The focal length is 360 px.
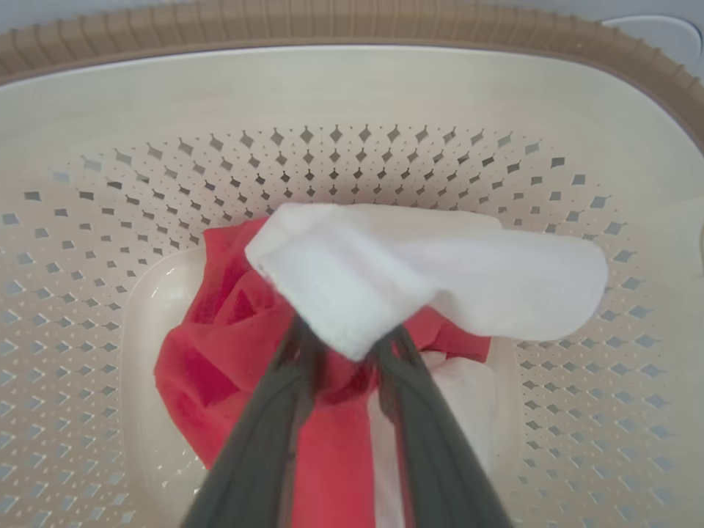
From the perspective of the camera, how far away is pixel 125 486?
20.5 cm

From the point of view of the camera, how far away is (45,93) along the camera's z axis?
137 mm

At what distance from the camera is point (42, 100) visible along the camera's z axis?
0.138m

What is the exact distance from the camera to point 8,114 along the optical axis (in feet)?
0.453

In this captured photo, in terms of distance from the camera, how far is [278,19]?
0.426 ft

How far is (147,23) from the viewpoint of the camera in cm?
12.5

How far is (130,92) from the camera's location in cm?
13.7

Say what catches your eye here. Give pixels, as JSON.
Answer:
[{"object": "cream perforated plastic basket", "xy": [98, 96]}, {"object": "soft red-and-white fabric clothes", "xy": [221, 358]}]

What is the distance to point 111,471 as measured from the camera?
0.669ft
